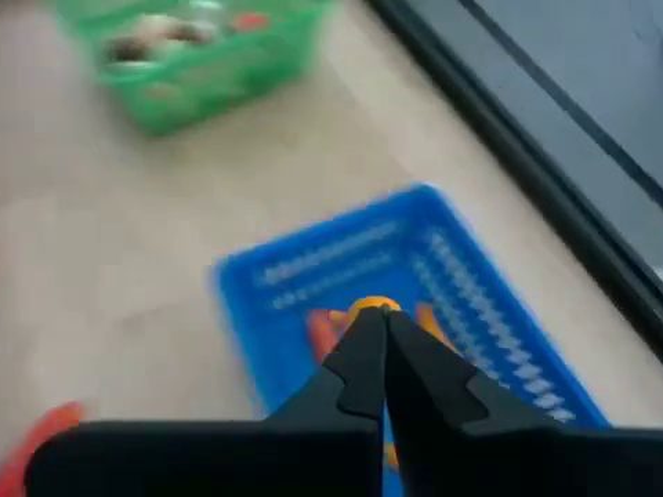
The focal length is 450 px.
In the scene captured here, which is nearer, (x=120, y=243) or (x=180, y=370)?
(x=180, y=370)

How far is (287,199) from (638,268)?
0.205m

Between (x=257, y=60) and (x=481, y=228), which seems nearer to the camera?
(x=481, y=228)

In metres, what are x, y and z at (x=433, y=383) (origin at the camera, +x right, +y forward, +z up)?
(0.016, 0.070, -0.021)

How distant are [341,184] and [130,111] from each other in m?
0.136

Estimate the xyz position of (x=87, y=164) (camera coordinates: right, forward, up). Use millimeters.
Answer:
(-151, 283, 52)

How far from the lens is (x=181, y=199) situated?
27.3cm

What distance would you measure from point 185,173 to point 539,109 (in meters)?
0.250

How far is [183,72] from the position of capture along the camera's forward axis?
267mm

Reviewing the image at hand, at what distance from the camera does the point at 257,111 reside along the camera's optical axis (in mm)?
312

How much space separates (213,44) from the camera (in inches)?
10.47

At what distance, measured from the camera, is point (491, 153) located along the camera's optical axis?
303 mm

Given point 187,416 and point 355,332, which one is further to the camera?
point 187,416

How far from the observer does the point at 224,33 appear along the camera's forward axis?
32.4 cm

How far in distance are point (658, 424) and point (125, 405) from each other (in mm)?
261

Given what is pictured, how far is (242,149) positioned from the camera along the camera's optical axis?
29.5 centimetres

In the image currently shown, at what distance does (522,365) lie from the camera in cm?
19.5

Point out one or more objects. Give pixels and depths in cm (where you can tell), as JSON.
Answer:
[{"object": "orange carrot", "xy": [373, 304]}, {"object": "blue basket", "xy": [456, 311], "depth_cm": 22.6}]
